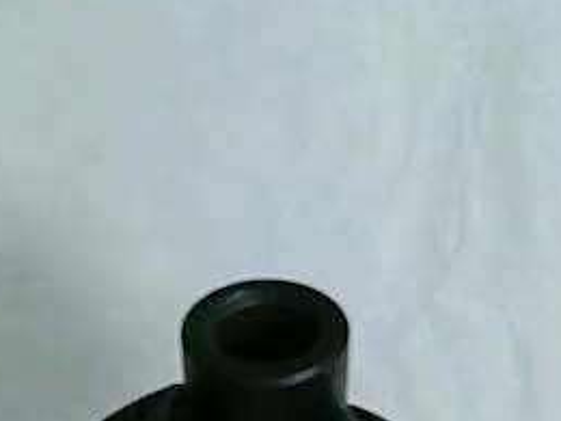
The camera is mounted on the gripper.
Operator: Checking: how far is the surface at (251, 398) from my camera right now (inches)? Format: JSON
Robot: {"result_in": 4}
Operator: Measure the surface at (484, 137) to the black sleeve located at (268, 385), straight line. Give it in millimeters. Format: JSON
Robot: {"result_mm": 98}
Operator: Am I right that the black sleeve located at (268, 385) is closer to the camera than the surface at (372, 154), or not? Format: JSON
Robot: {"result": true}
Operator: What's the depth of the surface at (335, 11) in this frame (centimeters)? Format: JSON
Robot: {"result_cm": 20}
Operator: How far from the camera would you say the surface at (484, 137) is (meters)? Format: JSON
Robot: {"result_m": 0.19}
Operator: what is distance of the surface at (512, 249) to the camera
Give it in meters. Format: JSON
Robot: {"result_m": 0.19}
